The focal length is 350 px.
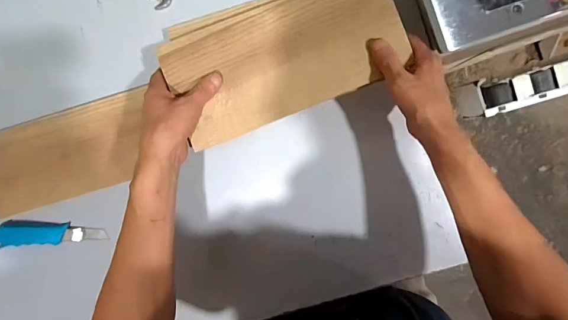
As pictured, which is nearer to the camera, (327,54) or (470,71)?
(327,54)

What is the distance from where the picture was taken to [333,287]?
21.42 inches

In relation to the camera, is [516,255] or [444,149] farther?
[444,149]

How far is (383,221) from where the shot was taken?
0.535 m

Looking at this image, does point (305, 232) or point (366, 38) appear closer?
point (366, 38)

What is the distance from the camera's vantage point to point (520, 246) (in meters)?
0.347

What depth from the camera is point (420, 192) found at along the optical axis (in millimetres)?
527

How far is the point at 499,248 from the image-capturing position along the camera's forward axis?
1.171 ft

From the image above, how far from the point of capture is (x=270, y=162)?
537 mm

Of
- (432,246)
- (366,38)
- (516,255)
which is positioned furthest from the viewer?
(432,246)

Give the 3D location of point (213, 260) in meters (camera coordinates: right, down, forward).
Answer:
(-0.110, 0.158, 0.559)

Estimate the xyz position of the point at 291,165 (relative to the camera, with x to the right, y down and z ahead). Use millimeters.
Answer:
(12, 9, 540)

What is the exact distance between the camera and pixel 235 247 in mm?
558

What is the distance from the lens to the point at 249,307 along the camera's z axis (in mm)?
557

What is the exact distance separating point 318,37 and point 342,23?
0.112 feet

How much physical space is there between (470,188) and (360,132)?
183mm

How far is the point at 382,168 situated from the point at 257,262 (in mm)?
241

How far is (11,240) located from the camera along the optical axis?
0.564 meters

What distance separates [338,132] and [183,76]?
23.4cm

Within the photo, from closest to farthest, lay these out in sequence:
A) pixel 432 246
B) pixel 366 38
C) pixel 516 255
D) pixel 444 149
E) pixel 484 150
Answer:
1. pixel 516 255
2. pixel 444 149
3. pixel 366 38
4. pixel 432 246
5. pixel 484 150

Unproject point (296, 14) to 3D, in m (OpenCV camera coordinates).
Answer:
(0.015, -0.183, 0.439)

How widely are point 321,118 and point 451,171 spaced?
0.199 m

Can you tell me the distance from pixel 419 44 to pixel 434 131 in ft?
0.381
